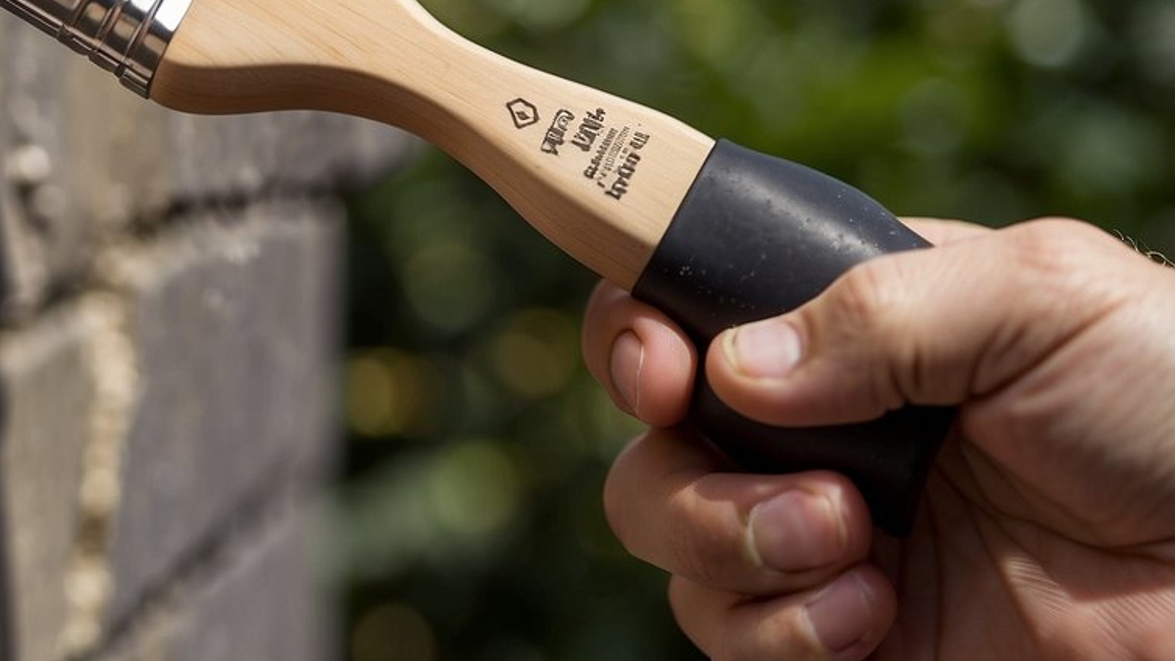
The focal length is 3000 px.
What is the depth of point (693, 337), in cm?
46.7
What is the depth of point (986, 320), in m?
0.449
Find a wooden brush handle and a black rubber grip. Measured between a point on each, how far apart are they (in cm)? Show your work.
Wooden brush handle: pixel (545, 161), depth ≈ 46.2 cm
Black rubber grip: pixel (776, 273), depth ≈ 45.8 cm
Gap in the image plane ≈ 3.9 cm
Depth gap = 46.2 − 45.8 = 0.4 cm
Straight-line distance = √(gap in the image plane² + depth gap²) = √(3.9² + 0.4²) = 3.9 cm
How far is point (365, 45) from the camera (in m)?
0.470
